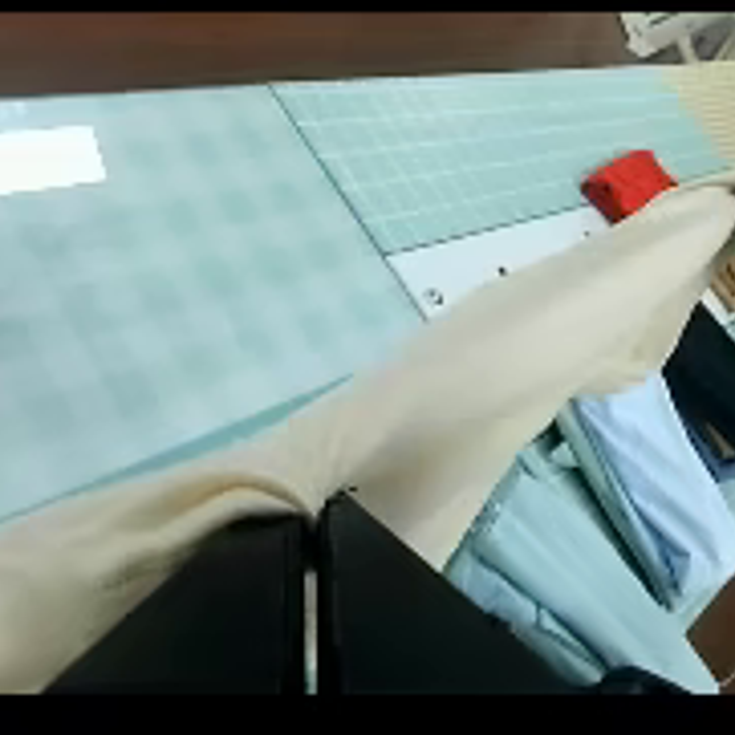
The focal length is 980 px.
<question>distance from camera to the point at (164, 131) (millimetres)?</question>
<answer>Looks like 967 millimetres.</answer>
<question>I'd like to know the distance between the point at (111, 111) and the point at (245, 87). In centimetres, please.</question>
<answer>Around 19.8 centimetres, point to point.</answer>
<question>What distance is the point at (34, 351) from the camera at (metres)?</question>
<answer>0.748 metres.</answer>
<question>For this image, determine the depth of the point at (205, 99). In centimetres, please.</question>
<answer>Roughly 103.3 centimetres.</answer>
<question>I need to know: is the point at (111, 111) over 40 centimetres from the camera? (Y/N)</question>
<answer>Y</answer>
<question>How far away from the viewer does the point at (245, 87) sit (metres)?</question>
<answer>Depth: 1.085 metres.</answer>
